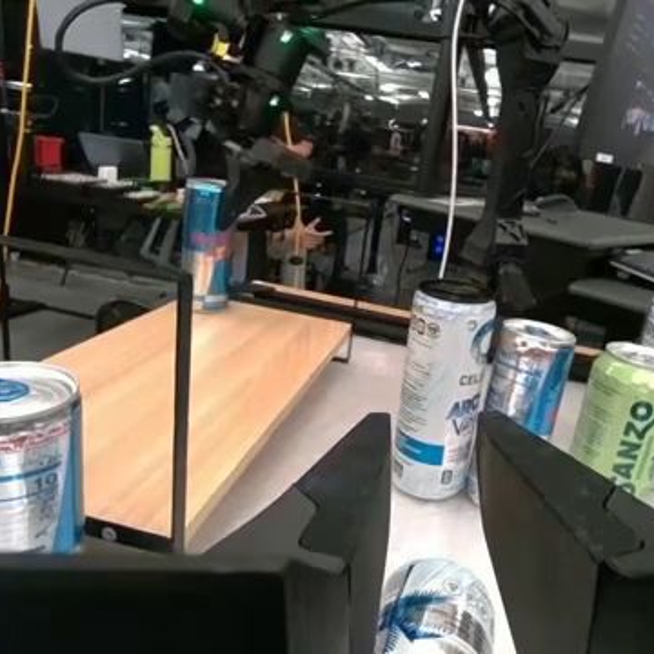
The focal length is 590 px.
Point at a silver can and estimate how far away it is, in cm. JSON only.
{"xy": [453, 307], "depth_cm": 37.9}
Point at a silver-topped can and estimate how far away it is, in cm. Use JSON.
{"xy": [436, 616], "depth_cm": 24.6}
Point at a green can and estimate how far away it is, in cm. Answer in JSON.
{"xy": [634, 380], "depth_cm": 42.2}
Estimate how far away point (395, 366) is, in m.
0.686
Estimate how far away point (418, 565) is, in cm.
28.4
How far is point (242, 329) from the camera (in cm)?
59.1
